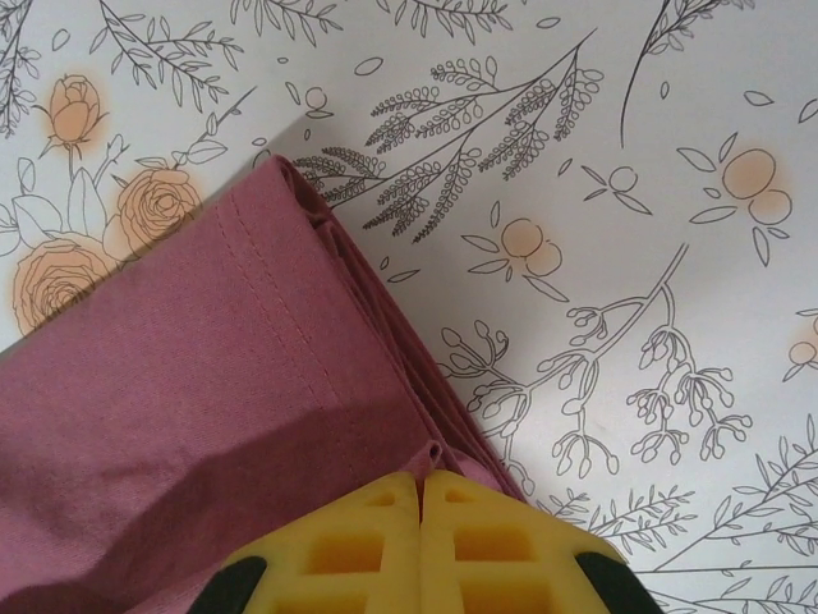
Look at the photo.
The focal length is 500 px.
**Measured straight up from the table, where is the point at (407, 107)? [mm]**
0

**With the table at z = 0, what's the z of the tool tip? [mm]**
47

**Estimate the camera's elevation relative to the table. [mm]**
136

